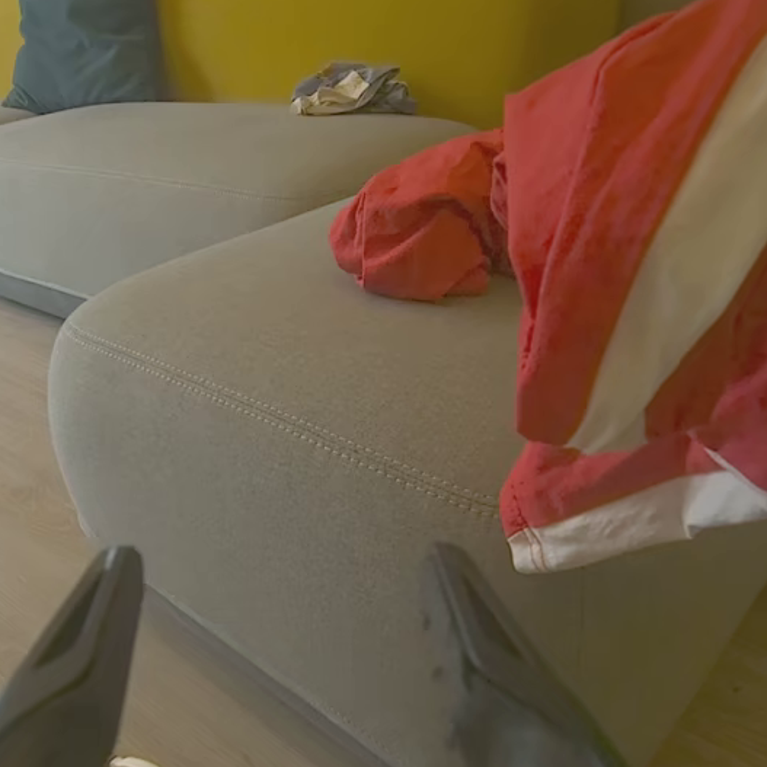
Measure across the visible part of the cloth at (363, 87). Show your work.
Physical size ≈ 19.4 cm
Endpoints: (294, 89), (408, 87)
Apparent size = √((408 - 294)² + (89 - 87)²) = 114 px
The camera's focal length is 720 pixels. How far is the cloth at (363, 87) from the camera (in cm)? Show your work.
Distance from the camera = focal length × physical size / apparent size = 720 × 19.4 / 114 = 122.5 cm
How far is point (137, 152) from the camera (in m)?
1.138
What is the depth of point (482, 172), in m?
0.471
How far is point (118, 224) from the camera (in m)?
1.151
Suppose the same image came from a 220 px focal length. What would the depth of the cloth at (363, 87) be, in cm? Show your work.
Distance from the camera = focal length × physical size / apparent size = 220 × 19.4 / 114 = 37.4 cm
